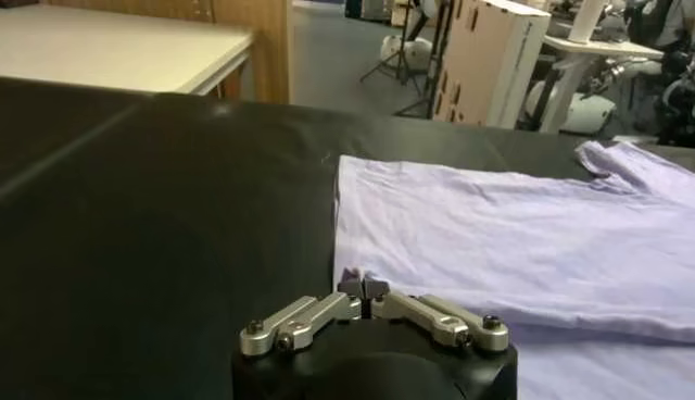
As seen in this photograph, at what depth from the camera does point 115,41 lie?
79.5cm

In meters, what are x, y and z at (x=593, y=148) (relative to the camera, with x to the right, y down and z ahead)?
(0.336, -0.073, 0.485)

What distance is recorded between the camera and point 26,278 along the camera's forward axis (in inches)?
10.44

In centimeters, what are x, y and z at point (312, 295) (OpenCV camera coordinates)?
(-2.8, 7.1, 27.3)

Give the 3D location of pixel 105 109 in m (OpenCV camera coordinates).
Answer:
(-0.343, -0.130, 0.500)

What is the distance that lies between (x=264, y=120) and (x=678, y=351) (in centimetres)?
48.8

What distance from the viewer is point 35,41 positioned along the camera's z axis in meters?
0.73

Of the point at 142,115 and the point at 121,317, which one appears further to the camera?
the point at 142,115

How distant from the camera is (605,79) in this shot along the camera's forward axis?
6.135 ft

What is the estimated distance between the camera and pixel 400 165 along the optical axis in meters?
0.43

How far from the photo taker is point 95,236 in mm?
305

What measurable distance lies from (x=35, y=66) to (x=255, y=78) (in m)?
0.55

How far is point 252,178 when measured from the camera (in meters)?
0.39

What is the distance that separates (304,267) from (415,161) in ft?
0.72

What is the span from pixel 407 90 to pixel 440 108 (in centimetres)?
138.0

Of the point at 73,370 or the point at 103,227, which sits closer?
the point at 73,370

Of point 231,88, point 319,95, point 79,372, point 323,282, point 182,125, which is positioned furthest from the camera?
point 319,95

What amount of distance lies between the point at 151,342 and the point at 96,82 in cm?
54.3

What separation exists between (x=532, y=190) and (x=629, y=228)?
100mm

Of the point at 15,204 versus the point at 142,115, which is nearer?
the point at 15,204

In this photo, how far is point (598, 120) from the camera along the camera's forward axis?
2.50 meters

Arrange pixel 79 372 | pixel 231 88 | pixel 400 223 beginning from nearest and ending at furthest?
pixel 79 372 < pixel 400 223 < pixel 231 88

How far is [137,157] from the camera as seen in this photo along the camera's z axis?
0.41 m
